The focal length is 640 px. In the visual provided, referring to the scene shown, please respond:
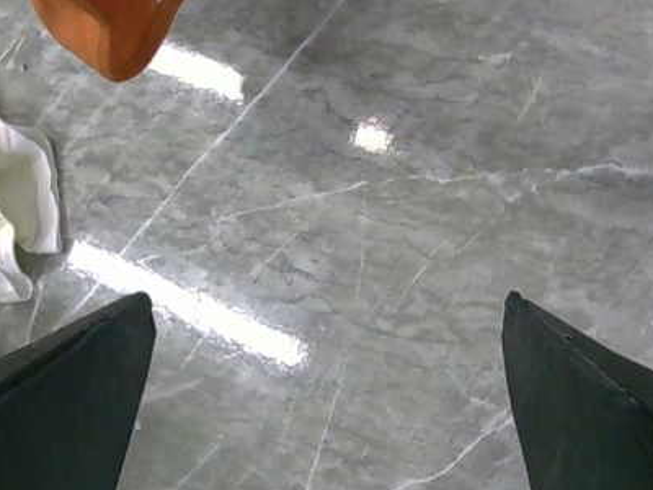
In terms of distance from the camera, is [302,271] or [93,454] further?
[302,271]

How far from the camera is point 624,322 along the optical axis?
33.2cm

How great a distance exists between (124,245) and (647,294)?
30.6 centimetres

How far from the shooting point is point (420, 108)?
361 millimetres

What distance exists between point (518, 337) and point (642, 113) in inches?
9.82

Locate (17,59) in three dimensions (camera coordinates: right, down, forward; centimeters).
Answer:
(-20.7, -12.4, 43.0)

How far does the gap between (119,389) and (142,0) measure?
0.663 ft

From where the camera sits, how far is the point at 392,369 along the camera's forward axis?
36.4cm

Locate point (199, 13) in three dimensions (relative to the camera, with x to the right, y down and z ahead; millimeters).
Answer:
(-78, -143, 396)

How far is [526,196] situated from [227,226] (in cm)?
17.5

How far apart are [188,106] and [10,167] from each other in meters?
0.12

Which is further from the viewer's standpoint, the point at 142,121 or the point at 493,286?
the point at 142,121

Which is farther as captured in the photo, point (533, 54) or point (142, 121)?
point (142, 121)

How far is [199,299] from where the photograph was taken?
395 millimetres

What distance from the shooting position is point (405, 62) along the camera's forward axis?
14.28 inches

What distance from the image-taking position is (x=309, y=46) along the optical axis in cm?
37.7

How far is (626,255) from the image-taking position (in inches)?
13.09

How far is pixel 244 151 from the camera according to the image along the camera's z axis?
38.8 cm

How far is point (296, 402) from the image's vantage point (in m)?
0.38

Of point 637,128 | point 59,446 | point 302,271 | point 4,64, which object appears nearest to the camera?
point 59,446

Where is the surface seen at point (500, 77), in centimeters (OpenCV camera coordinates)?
(9.6, -9.3, 34.9)

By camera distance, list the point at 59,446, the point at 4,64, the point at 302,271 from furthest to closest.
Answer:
the point at 4,64, the point at 302,271, the point at 59,446

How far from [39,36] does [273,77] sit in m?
0.17
